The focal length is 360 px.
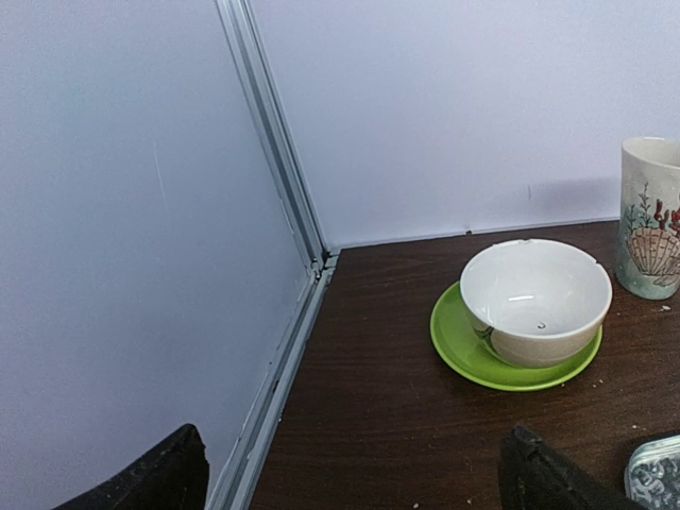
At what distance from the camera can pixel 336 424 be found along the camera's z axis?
0.854 ft

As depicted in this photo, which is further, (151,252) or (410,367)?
(410,367)

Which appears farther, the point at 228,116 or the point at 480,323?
the point at 228,116

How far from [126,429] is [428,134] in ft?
1.430

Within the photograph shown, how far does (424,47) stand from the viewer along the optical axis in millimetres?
363

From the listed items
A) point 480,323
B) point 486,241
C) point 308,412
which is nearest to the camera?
point 480,323

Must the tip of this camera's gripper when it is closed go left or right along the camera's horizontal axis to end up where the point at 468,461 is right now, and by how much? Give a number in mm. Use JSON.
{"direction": "right", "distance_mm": 79}

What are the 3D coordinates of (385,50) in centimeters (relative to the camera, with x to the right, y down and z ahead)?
(4.4, -25.7, 37.4)

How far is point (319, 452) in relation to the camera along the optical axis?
24.2cm

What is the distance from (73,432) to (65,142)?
6.83 inches

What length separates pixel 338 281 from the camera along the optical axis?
0.432 metres

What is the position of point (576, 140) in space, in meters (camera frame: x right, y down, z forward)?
(0.295, -0.161, 0.380)

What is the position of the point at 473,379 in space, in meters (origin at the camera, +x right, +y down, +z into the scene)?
(0.091, 0.084, 0.243)

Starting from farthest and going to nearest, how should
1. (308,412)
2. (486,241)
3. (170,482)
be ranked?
(486,241)
(308,412)
(170,482)

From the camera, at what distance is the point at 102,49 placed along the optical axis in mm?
184

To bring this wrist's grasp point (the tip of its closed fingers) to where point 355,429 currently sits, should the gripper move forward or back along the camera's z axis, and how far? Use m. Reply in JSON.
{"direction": "forward", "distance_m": 0.160}

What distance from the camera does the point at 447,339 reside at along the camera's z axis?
289 millimetres

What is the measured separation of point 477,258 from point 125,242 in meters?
0.268

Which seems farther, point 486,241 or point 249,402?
point 486,241

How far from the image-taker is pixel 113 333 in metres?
0.194

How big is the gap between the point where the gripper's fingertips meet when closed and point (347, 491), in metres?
0.154

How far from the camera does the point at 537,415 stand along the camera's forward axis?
0.714ft

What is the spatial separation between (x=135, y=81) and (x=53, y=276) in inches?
6.47

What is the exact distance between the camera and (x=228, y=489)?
0.230m

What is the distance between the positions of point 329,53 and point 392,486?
0.448 metres

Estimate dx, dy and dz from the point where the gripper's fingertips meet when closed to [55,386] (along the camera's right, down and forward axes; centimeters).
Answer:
(-16.4, 1.4, 5.1)

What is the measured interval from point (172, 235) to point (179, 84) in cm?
14.2
